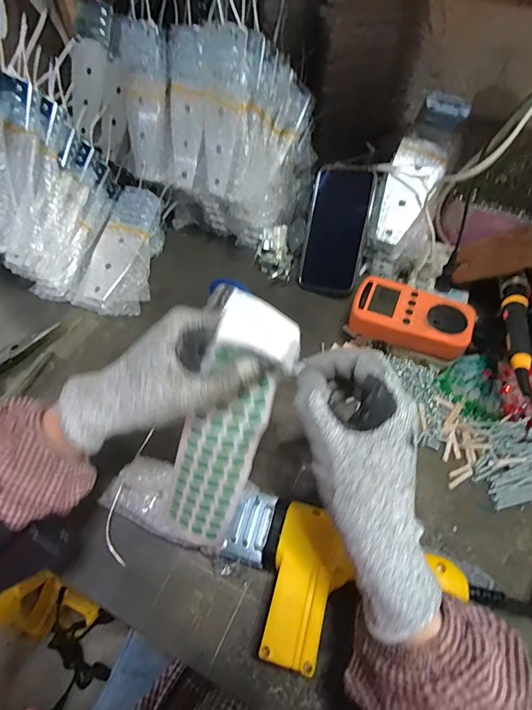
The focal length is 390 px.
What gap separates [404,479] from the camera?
0.731 ft

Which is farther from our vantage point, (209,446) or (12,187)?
(12,187)

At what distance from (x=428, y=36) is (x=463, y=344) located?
0.46 meters

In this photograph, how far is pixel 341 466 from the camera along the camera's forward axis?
0.736ft

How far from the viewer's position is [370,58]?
51.9 cm

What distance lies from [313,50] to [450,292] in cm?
36.1

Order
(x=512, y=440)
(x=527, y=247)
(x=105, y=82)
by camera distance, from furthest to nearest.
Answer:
(x=105, y=82) → (x=527, y=247) → (x=512, y=440)

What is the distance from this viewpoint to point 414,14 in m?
0.51

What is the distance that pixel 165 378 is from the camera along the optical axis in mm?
255

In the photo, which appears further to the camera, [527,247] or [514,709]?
[527,247]

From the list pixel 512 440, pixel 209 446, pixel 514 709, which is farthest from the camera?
pixel 512 440

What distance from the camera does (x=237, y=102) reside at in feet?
1.33

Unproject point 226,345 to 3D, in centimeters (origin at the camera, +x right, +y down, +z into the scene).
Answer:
(-2.7, -0.7, 26.7)

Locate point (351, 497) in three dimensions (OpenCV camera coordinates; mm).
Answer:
(49, 81, 220)

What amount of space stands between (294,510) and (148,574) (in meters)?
0.15

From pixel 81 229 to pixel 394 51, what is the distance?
0.49m

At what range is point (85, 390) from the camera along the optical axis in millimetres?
272

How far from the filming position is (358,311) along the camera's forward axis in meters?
0.43

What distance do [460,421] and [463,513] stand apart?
9.4cm

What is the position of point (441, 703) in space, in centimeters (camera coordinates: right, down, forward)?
(8.9, 17.7, 19.7)

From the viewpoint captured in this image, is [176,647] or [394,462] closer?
[394,462]

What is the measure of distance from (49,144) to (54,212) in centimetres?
7.3

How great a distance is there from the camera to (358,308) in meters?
0.43
